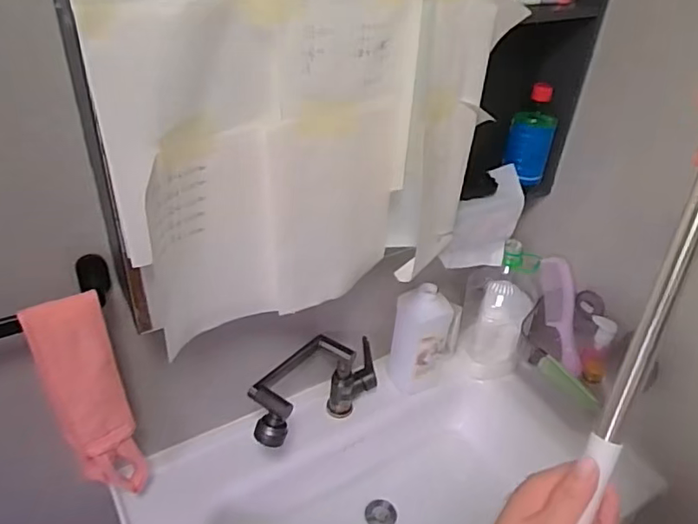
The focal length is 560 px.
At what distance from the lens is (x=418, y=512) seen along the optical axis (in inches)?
41.34

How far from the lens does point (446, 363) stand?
43.26 inches

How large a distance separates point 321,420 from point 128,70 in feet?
2.33

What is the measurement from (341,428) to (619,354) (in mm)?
497

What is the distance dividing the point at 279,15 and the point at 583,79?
1.869 ft

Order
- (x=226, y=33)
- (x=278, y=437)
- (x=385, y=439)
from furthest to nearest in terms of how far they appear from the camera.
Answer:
(x=385, y=439)
(x=278, y=437)
(x=226, y=33)

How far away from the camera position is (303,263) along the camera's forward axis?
2.265 ft

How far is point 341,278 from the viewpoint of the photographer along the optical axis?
0.75m

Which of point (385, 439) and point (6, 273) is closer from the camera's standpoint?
point (6, 273)

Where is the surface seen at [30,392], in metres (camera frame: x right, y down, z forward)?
(-0.396, 0.162, 0.701)

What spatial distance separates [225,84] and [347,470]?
71.5 cm

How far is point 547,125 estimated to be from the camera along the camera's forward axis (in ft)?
2.98

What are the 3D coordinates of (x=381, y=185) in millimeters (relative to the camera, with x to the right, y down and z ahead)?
(42, -100, 733)

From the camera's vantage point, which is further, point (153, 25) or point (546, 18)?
point (546, 18)

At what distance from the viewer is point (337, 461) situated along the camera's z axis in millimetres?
996

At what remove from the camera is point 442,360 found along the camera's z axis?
3.616ft

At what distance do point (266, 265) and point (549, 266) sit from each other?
0.56m

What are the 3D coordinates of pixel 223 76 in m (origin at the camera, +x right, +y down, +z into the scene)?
(-0.121, -0.179, 0.542)

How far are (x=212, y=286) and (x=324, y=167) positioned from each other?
193 mm

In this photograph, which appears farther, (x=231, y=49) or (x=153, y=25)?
(x=231, y=49)

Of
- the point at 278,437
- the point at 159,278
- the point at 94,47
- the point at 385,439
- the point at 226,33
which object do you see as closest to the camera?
the point at 94,47

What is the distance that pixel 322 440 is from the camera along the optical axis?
3.290ft

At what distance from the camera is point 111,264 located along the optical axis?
701 mm
